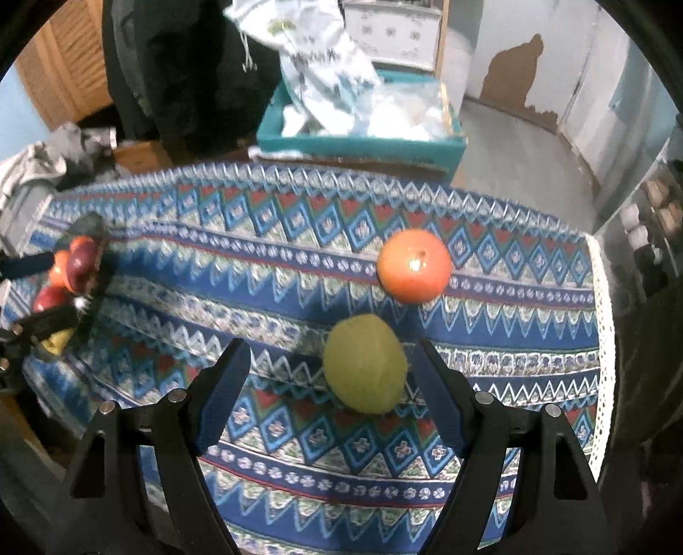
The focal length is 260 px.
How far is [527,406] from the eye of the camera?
18.1 centimetres

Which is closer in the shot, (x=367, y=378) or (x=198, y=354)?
(x=367, y=378)

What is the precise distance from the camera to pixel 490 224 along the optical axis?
10.03 inches

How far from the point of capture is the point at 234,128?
0.641 metres

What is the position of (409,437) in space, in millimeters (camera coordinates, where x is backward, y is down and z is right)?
(-188, 138, 67)

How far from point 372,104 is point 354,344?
395 mm

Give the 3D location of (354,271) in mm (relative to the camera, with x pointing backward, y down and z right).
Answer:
(-258, -5, 24)

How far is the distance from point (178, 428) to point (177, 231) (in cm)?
26.7

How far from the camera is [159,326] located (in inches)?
8.85

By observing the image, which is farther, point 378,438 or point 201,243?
point 201,243

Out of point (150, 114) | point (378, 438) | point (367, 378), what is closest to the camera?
point (367, 378)

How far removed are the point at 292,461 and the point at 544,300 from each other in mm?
303

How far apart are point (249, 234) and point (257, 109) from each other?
1.390 ft

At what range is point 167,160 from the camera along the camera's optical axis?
2.298 feet

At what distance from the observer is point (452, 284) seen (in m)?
0.245

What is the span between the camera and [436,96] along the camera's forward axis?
301 mm

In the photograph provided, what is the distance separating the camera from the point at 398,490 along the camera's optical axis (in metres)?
0.160
